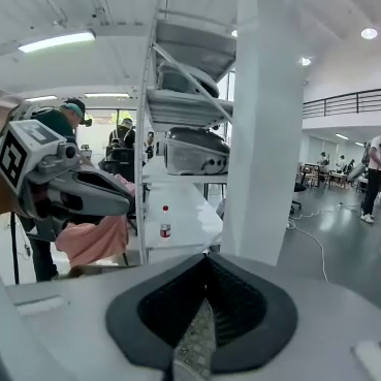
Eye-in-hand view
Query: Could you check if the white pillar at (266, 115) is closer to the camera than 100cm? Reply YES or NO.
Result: YES
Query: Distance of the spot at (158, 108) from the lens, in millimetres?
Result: 1023mm
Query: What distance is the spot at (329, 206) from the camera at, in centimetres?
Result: 245.7cm
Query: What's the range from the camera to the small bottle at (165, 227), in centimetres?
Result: 95.1cm
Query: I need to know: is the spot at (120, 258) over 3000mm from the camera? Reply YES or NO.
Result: NO
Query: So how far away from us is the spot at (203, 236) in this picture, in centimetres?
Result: 103.2cm
